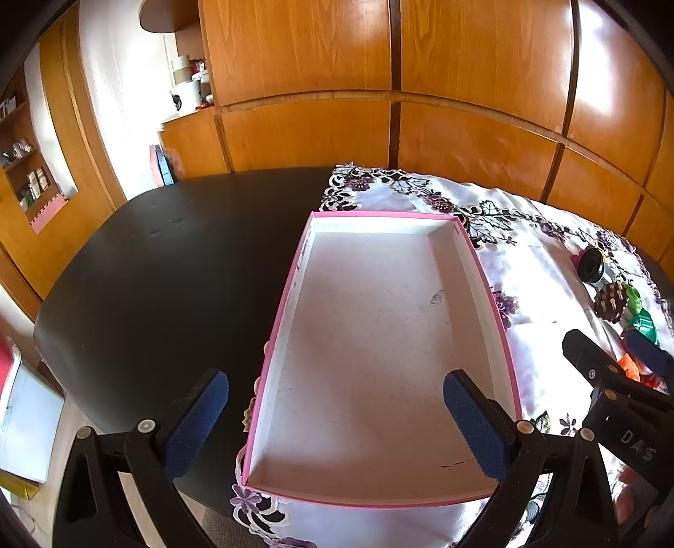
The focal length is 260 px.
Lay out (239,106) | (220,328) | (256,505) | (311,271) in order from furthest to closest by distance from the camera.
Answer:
(239,106) > (311,271) > (220,328) > (256,505)

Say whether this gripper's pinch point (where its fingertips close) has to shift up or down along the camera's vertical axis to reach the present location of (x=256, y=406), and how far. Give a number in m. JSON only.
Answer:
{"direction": "down", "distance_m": 0.042}

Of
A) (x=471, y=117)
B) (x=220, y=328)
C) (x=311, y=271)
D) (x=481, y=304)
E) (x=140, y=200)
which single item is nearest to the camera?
(x=481, y=304)

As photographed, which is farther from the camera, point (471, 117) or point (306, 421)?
point (471, 117)

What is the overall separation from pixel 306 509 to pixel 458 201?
0.452 metres

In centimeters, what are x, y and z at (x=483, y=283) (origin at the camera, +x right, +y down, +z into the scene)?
(14.4, -1.1, 22.1)

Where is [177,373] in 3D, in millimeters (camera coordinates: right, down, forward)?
(-156, 77, 214)

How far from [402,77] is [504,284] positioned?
403 millimetres

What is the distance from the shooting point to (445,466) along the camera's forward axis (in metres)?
0.146

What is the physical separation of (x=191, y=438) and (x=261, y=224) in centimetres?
33.6

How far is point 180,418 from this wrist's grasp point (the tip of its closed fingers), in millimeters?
81

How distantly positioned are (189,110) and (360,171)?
50.9 cm

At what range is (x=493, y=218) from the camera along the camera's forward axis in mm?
345

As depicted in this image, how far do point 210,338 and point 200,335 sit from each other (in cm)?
1.5

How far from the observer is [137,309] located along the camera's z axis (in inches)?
10.79

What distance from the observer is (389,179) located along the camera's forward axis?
423mm

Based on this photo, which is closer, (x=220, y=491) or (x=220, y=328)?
(x=220, y=491)

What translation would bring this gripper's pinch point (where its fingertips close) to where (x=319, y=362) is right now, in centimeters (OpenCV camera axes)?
(-1.3, 2.2, 8.0)

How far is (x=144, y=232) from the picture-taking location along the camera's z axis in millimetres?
405

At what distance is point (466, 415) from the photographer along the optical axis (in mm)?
82

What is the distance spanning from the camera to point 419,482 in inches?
5.54

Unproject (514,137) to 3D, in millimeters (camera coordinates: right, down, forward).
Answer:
(368, -323, 362)

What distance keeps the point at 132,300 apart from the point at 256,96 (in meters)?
0.453

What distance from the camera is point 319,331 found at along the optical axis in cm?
23.1

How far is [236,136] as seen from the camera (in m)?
0.477

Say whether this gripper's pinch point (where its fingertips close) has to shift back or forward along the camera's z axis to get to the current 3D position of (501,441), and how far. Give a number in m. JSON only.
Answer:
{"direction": "back", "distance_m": 0.073}

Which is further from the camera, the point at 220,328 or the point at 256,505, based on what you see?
the point at 220,328
